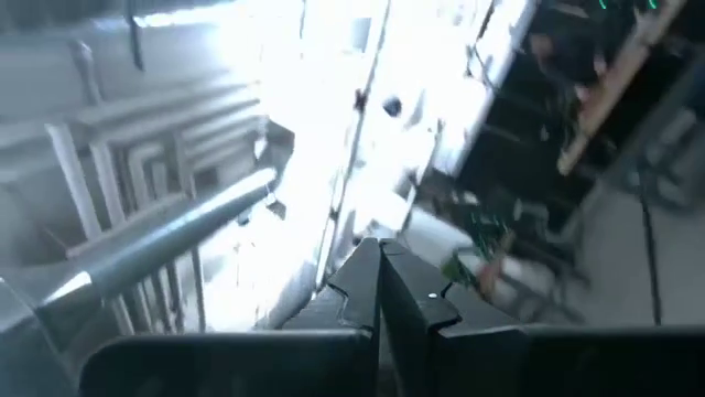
<question>farther from camera: the spot at pixel (x=315, y=81) than the spot at pixel (x=579, y=234)? (Y/N)</question>
<answer>N</answer>
<question>Camera distance of the spot at pixel (x=311, y=73) (feet)?</question>
<answer>9.2 feet</answer>
<question>Could you figure out which of the spot at pixel (x=502, y=22) and the spot at pixel (x=172, y=201) is farther away?</question>
<answer>the spot at pixel (x=502, y=22)</answer>
<question>Please determine how far apart the spot at pixel (x=502, y=22) and the spot at pixel (x=311, y=73) are. Measure in feet.</question>
<answer>5.6 feet</answer>
<question>Calculate the distance from the spot at pixel (x=315, y=81) to the spot at pixel (x=172, y=201). Measure in feet.</question>
<answer>4.6 feet</answer>
<question>what's the real distance the spot at pixel (x=23, y=178) to the spot at pixel (x=338, y=289)
Measure in feet.</question>
<answer>7.1 feet</answer>
<question>Which is further off, the spot at pixel (x=338, y=289) or the spot at pixel (x=23, y=178)?</question>
<answer>the spot at pixel (x=23, y=178)</answer>
